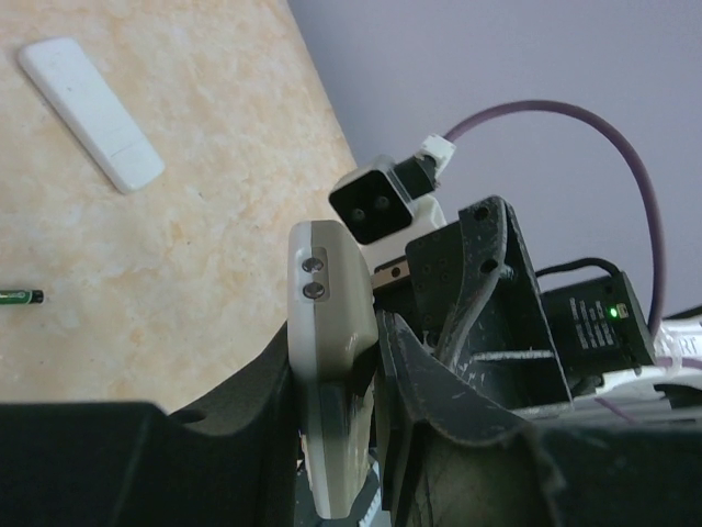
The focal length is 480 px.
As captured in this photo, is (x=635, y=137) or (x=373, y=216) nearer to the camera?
(x=373, y=216)

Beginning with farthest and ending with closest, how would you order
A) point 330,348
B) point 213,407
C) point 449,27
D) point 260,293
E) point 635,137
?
1. point 449,27
2. point 635,137
3. point 260,293
4. point 330,348
5. point 213,407

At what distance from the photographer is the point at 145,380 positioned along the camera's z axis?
38.7cm

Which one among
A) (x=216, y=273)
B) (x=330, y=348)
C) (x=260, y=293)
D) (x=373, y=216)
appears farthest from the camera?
(x=260, y=293)

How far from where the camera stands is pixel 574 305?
27.0cm

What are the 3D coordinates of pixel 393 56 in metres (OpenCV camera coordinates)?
(0.069, -0.344, 0.788)

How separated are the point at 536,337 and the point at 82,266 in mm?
335

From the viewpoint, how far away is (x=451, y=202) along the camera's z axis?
2.728 feet

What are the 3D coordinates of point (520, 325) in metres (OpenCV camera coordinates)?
(0.075, 0.028, 0.211)

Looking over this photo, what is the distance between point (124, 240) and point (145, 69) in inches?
7.57

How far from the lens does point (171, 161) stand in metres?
0.473

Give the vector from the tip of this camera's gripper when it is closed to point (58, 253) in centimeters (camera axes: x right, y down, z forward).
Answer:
(-22.1, -2.7, 20.6)

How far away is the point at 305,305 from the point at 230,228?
1.408 ft

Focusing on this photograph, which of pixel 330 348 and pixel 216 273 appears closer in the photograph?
pixel 330 348

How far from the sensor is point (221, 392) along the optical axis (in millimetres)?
89

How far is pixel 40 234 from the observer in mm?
348

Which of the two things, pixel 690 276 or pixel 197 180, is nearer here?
pixel 197 180

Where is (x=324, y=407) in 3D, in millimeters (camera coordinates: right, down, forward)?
(-6, 33, 110)

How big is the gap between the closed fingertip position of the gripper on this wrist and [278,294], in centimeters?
41.4

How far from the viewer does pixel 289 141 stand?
662mm

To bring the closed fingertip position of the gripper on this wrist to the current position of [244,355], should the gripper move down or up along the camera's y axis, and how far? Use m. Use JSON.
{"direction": "down", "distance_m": 0.075}

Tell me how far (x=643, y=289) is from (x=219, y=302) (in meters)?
0.651

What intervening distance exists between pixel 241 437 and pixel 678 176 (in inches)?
31.40

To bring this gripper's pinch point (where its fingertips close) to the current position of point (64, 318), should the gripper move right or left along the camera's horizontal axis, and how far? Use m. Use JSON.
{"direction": "left", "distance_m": 0.211}

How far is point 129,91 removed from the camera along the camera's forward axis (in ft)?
1.487

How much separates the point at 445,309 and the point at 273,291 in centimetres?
33.9

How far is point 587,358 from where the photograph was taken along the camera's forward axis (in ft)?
0.857
